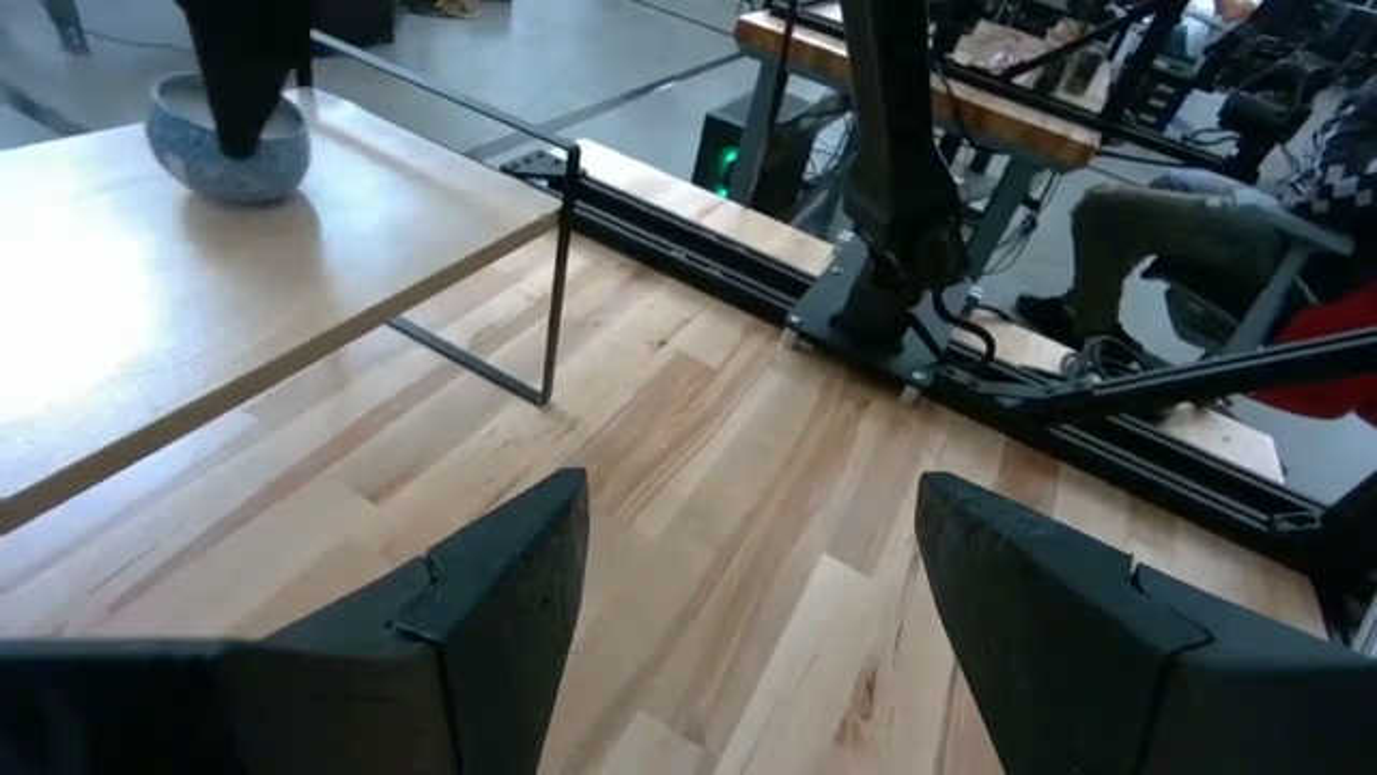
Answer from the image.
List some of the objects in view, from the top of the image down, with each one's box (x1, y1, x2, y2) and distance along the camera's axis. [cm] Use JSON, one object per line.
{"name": "wooden workbench", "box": [736, 2, 1110, 170], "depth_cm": 136.0}
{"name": "wooden workbench", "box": [0, 90, 557, 534], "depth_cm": 25.5}
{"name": "black computer tower", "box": [691, 95, 815, 220], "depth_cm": 194.5}
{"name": "wooden workbench", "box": [0, 144, 1321, 775], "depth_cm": 39.2}

